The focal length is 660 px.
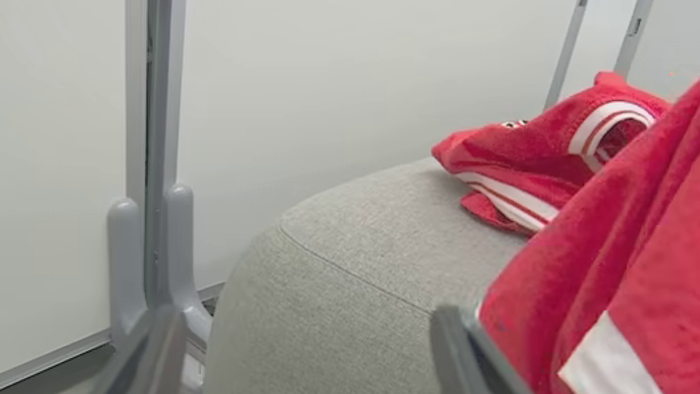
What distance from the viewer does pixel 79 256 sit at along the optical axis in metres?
0.700

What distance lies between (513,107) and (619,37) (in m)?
0.290

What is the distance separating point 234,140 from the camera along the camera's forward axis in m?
0.836

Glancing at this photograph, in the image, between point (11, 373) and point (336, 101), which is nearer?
point (11, 373)

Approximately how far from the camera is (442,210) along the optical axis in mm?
505

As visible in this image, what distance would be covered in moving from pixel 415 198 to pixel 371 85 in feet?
1.757

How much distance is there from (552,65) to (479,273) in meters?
1.258

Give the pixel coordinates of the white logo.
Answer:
(518, 124)

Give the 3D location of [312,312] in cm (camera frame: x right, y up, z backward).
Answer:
(-2.6, -8.1, -44.9)

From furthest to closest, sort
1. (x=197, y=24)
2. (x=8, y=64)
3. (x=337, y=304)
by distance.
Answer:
1. (x=197, y=24)
2. (x=8, y=64)
3. (x=337, y=304)

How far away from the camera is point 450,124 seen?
50.62 inches

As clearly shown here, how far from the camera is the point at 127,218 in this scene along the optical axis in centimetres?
72.9

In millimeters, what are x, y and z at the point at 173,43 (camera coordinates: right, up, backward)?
(-188, 162, -712)

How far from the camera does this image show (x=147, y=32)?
26.89 inches

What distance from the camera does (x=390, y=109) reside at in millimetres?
1097

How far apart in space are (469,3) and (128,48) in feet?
2.247

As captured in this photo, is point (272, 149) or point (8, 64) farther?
point (272, 149)

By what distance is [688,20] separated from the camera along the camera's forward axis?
1.379 metres
